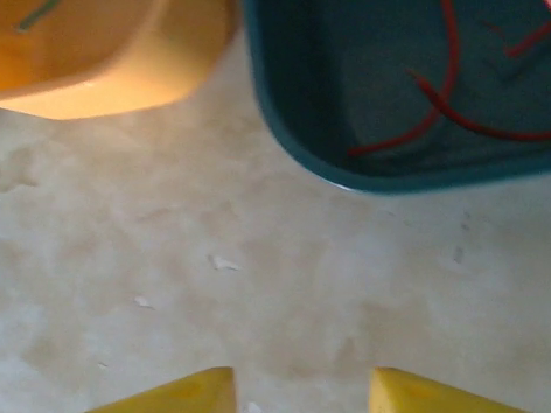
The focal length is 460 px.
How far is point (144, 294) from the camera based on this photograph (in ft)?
0.81

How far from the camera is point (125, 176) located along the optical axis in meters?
0.26

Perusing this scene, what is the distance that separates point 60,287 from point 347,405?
178mm

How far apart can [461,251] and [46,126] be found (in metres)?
0.25

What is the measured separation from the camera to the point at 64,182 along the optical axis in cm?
27.9

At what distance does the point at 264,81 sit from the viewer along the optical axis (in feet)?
0.52

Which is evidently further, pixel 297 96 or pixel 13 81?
pixel 13 81

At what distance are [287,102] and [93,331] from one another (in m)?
0.17

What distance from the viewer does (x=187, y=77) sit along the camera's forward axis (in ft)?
0.75

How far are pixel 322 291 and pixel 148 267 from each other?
0.321 ft

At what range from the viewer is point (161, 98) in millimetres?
235

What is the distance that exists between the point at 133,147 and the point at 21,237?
96 millimetres

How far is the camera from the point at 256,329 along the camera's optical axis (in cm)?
22.1

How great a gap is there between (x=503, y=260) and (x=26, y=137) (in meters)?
0.28

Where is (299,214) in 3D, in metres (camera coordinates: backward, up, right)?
(-0.219, -0.004, 0.012)

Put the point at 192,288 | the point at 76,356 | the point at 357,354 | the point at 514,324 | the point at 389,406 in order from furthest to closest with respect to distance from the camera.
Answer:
the point at 76,356, the point at 192,288, the point at 357,354, the point at 514,324, the point at 389,406

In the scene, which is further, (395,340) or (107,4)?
(107,4)

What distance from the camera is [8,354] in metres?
0.28

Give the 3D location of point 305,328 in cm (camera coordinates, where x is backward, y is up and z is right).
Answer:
(-21.2, -5.7, 1.4)

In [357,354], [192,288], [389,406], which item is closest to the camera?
[389,406]

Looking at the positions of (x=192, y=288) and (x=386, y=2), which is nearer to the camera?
(x=386, y=2)

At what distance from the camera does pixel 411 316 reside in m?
0.19

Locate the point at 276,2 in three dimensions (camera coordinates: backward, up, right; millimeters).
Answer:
(-181, 80, 0)
